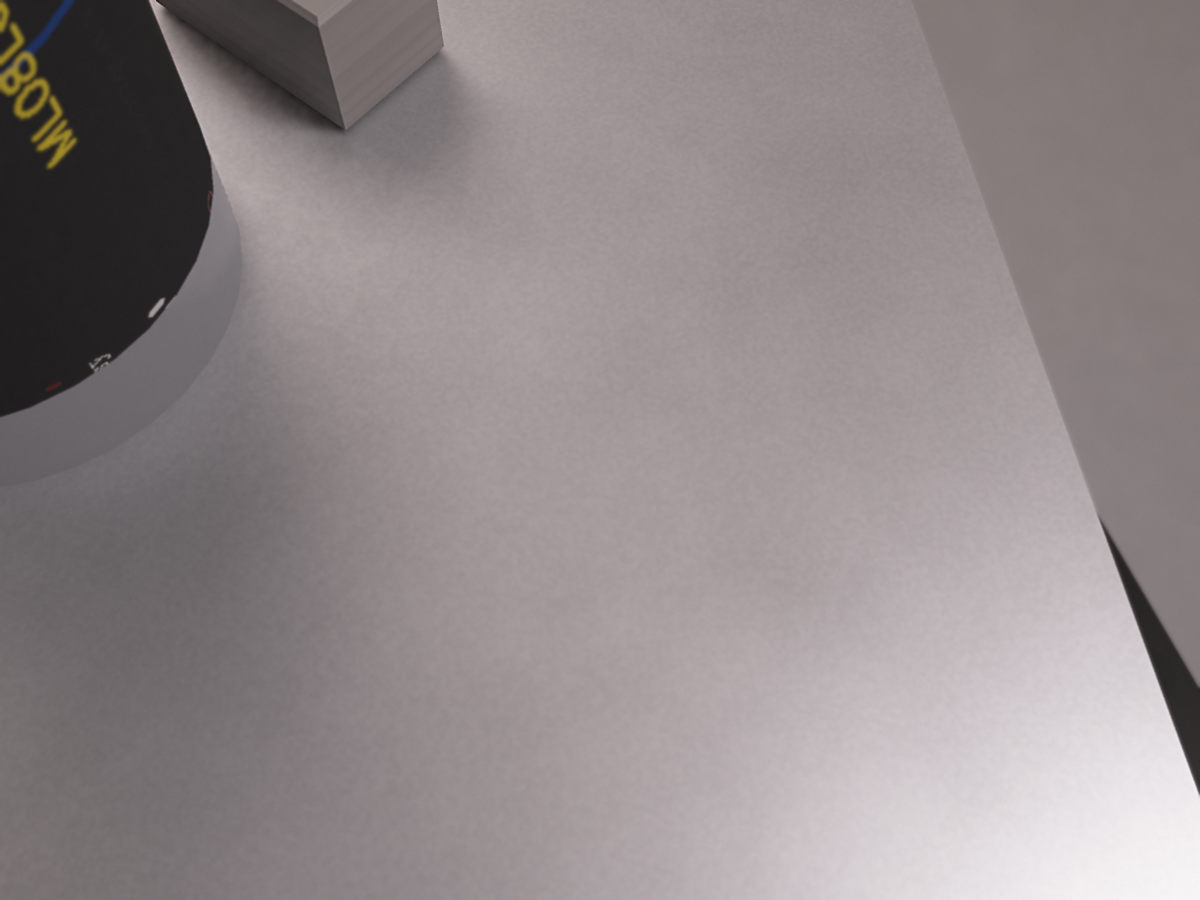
Straight-line distance, the surface at [176, 734] to the surface at [251, 121]? Tell me briefly.
Answer: Looks like 9.0cm.
The surface at [461, 102] to the surface at [165, 544], how far? Tell me briefly.
Answer: I'd say 7.7cm.
Tell me which of the surface at [461, 102] and the surface at [837, 857] sits nearer to the lens. Tell me briefly.
Answer: The surface at [837, 857] is closer to the camera.
Say the depth of the surface at [251, 121]. Tell me briefly.
Answer: Its depth is about 19.0cm.
Camera-to-surface at [165, 544] range? Tell me briefly.
Answer: Estimated at 15.9cm.
Tell me the distance from the viewpoint to the surface at [247, 513]. Tell me briefly.
Answer: I'd estimate 16.1cm.
Can you tell how far the surface at [1109, 557] is from the camera? Tell me briefly.
Answer: 15.7cm or so.
How far away does the surface at [176, 734] sit from the point where this was shot? Tell me briefly.
Answer: It's about 14.8cm away.
